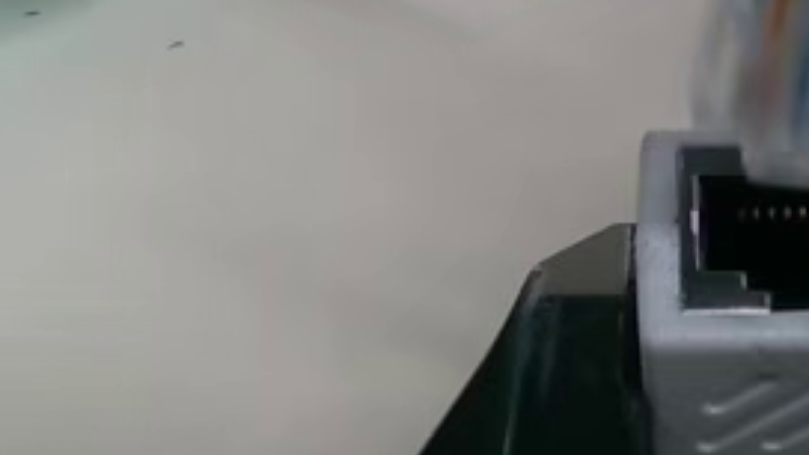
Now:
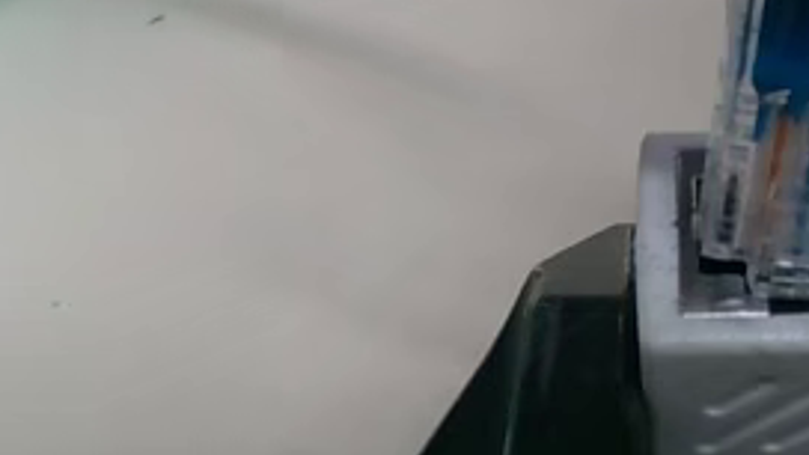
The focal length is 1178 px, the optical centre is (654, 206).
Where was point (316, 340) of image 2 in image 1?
[337, 358]
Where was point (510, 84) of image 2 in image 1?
[526, 110]
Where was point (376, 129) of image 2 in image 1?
[394, 152]
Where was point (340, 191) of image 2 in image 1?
[359, 213]
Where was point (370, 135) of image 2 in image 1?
[388, 158]
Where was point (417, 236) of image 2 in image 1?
[436, 257]
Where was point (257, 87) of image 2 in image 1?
[277, 110]
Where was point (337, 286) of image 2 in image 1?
[357, 306]
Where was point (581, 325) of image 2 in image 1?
on the gripper
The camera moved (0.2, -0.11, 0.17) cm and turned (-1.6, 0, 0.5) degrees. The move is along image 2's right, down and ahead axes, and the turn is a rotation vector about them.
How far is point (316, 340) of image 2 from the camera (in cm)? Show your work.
Match in image 1: (337, 358)
Lens distortion: small
Without the rotation = (337, 358) rotated by (1.6, 0, -0.5) degrees = (339, 327)
Parallax in x = 339 - 316 = 23 px
Pixels from centre = 339 - 654 = -315 px
Depth = (focal length * move right - pixels from centre * move ahead) / parallax = (1178 * 0.2 - (-315) * 0.17) / 23 = (235.6 - (-53.55)) / 23 = 289.15 / 23 = 12.6 cm
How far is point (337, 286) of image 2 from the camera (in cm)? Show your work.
Match in image 1: (357, 306)
Lens distortion: small
Without the rotation = (357, 306) rotated by (1.6, 0, -0.5) degrees = (358, 276)
Parallax in x = 358 - 337 = 21 px
Pixels from centre = 358 - 654 = -296 px
Depth = (focal length * move right - pixels from centre * move ahead) / parallax = (1178 * 0.2 - (-296) * 0.17) / 21 = (235.6 - (-50.32)) / 21 = 285.92 / 21 = 13.6 cm
